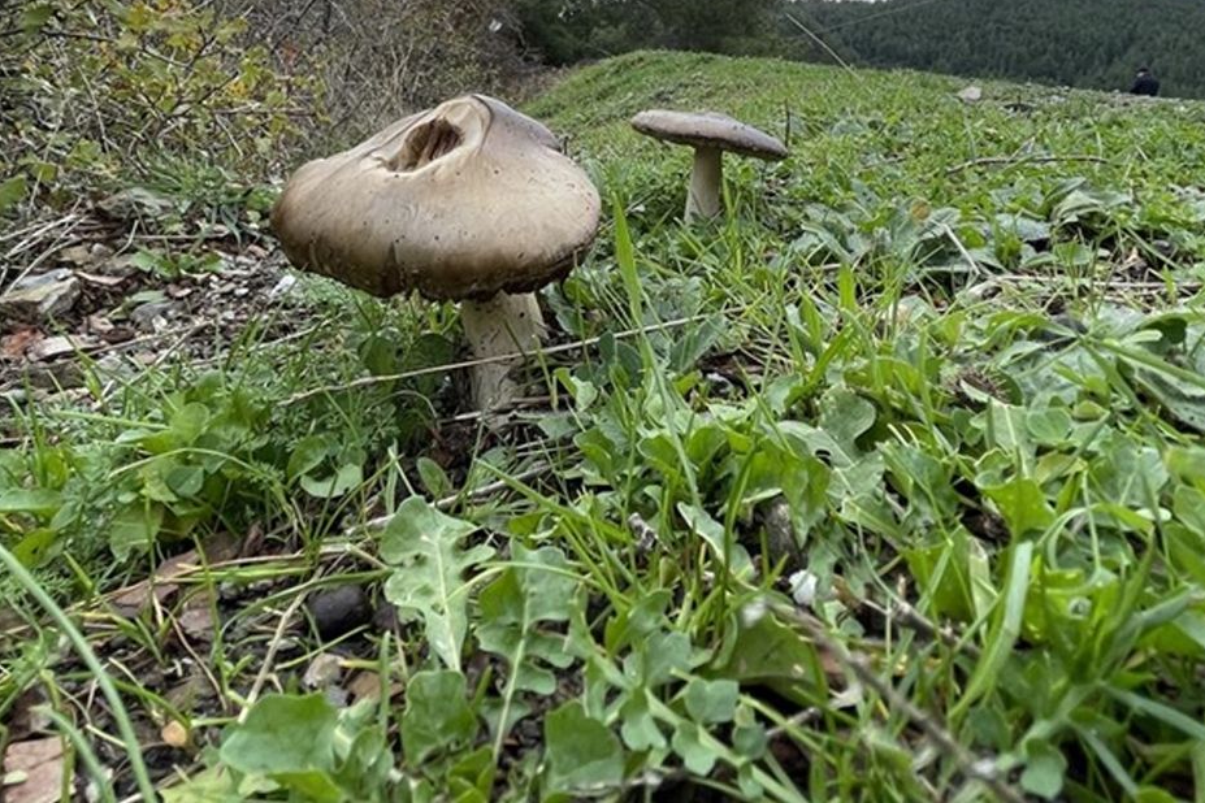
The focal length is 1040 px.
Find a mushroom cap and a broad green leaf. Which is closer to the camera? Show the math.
Mushroom cap: at (442, 205), depth: about 32.1 cm
Broad green leaf: at (527, 625), depth: about 24.5 cm
Compare the depths: 24.5 < 32.1
Closer: broad green leaf
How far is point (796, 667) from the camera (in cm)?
22.3
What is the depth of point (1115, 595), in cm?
20.5
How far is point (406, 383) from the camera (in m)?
0.383
